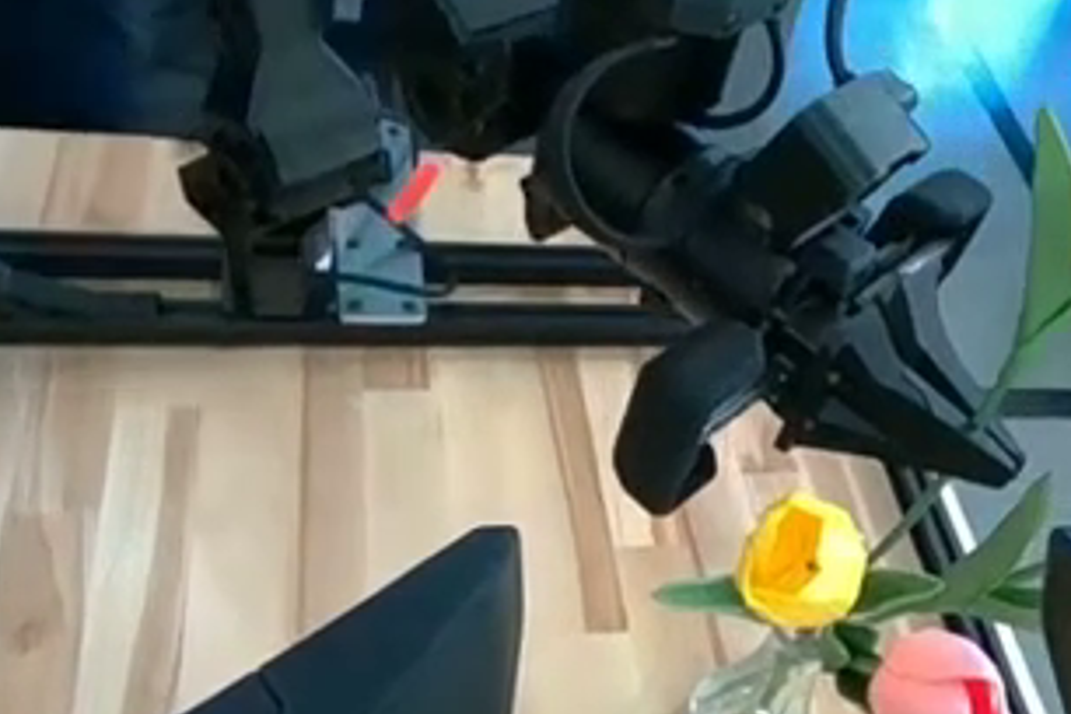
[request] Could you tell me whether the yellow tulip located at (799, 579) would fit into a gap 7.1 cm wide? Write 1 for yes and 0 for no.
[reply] 1
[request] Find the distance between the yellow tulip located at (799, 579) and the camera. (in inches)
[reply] Roughly 11.5 in.
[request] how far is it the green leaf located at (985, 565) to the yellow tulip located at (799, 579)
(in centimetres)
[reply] Roughly 13.1 cm.
